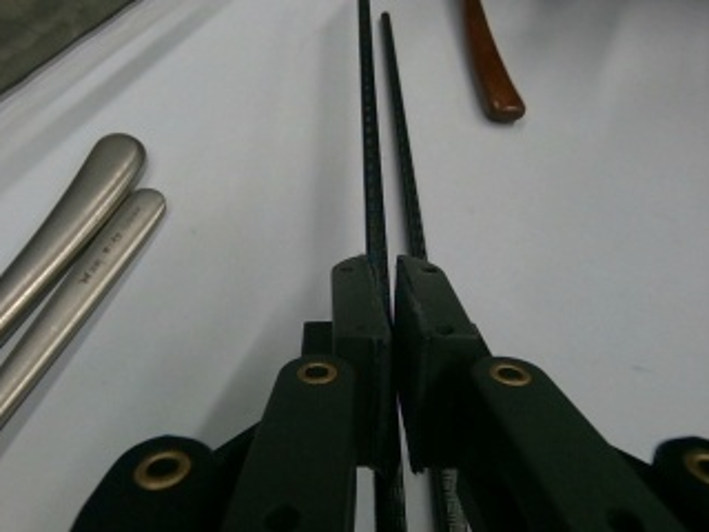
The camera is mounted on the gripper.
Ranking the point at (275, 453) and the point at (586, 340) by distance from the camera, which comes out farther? The point at (586, 340).
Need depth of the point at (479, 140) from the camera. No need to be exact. 188 millimeters.
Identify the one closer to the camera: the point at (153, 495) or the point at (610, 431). The point at (153, 495).
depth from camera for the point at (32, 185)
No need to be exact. 152 millimeters.
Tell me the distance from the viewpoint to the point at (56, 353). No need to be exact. 123 millimeters.
